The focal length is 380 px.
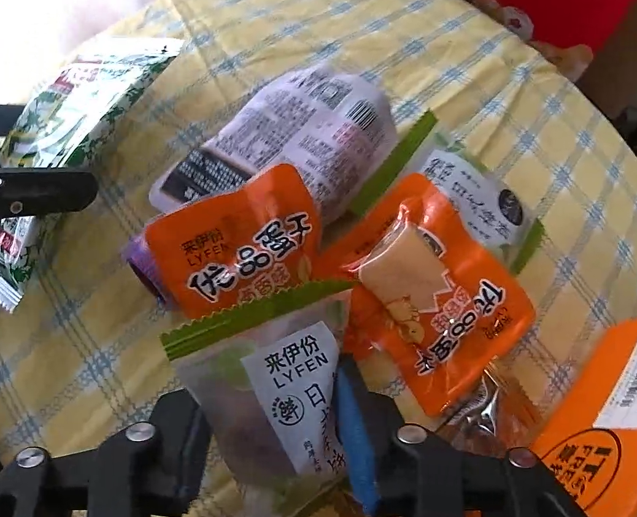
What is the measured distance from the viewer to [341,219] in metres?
0.148

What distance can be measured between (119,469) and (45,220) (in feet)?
0.368

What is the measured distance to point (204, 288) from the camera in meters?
0.114

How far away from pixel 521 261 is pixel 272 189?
4.74 inches

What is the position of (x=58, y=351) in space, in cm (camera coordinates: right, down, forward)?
(-10.8, 4.0, 12.8)

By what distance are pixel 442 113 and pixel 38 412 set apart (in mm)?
241

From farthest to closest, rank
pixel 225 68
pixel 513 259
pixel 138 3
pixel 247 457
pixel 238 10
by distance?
pixel 138 3
pixel 238 10
pixel 225 68
pixel 513 259
pixel 247 457

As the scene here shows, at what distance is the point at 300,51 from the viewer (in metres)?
0.193

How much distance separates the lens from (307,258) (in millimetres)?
127

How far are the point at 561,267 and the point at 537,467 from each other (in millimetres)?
127

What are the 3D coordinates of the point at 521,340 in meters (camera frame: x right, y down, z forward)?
(0.092, 0.035, 0.149)

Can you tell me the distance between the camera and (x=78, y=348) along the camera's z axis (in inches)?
5.12

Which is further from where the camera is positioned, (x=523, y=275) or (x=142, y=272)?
(x=523, y=275)

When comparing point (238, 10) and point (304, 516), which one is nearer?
point (304, 516)

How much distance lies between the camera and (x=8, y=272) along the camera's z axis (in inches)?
4.49

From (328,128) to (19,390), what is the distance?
0.567 feet

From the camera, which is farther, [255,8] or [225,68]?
[255,8]

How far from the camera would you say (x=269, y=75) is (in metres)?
0.185

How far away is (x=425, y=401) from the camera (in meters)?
0.136

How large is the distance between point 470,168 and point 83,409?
0.624 ft

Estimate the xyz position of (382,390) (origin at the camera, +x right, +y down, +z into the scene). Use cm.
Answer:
(2.5, 5.0, 13.7)

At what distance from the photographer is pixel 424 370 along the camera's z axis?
0.137m

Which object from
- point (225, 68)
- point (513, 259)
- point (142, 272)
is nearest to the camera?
point (142, 272)
